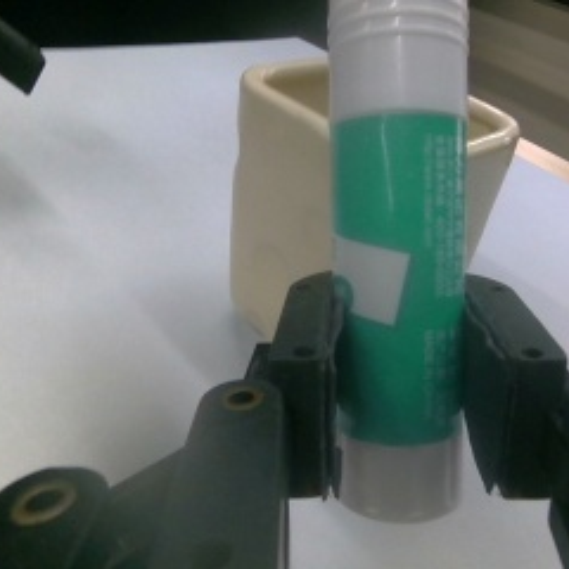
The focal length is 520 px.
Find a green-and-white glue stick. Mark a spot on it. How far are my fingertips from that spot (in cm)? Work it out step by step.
Where the fingertips would meet: pixel (393, 313), depth ~ 11.2 cm
Green-and-white glue stick: pixel (399, 273), depth ~ 8.8 cm
Ahead = object depth - fingertip depth = 8.8 - 11.2 = -2.4 cm
Right of the fingertips ~ -0.1 cm
Down from the fingertips ~ -0.8 cm
Distance = sqrt(ahead**2 + right**2 + down**2) = sqrt((-2.4)**2 + (-0.1)**2 + (-0.8)**2) = 2.5 cm
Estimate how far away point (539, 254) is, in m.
0.324
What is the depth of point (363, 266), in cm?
9.0
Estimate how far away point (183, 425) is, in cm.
18.7
